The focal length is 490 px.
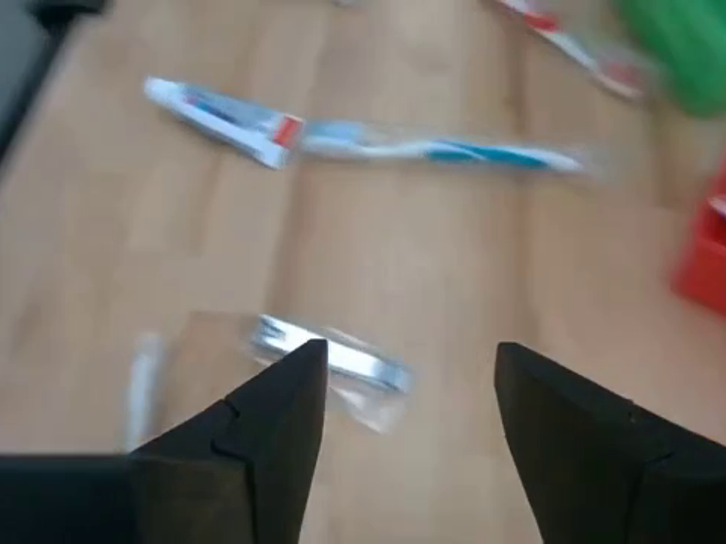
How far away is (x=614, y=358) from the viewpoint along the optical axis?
23.1 cm

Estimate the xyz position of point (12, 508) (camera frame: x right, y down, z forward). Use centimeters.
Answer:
(-2.4, 1.6, 3.4)

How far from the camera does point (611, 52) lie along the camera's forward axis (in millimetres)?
310

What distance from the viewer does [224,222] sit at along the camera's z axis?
288 mm

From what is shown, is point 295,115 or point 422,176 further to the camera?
point 295,115

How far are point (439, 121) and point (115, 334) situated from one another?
223mm

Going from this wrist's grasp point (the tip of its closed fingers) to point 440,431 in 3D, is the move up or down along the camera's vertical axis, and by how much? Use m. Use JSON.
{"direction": "down", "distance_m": 0.055}

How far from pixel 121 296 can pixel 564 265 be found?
240 mm

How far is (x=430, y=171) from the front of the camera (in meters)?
0.288

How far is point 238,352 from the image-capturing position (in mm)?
253

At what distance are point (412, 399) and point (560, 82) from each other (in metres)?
0.220

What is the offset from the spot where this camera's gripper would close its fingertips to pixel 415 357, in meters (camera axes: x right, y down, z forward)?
(0.012, 0.023, 0.133)

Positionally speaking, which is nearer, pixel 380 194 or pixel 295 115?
pixel 380 194

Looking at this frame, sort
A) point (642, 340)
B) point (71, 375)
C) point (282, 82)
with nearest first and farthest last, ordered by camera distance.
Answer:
point (642, 340), point (71, 375), point (282, 82)

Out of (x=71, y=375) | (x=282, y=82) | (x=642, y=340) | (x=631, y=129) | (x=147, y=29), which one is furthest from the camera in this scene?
(x=147, y=29)

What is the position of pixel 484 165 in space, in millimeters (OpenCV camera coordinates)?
(71, -62, 286)

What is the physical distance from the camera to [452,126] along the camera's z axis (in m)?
0.300

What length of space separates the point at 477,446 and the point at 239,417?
0.178 metres

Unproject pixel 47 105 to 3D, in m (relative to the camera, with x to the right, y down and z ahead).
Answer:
(-0.218, -0.116, 0.345)

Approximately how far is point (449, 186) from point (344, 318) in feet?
0.322

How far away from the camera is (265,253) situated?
0.277 m

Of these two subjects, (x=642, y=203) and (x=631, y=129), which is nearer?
(x=642, y=203)

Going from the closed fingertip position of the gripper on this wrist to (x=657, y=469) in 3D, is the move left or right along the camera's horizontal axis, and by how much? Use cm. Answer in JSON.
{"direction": "right", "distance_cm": 2.2}

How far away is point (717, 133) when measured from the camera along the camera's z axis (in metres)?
0.278

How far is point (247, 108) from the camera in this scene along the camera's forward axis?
31.0 centimetres

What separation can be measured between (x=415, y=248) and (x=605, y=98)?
0.156m

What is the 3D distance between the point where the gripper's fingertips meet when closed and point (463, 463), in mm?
133
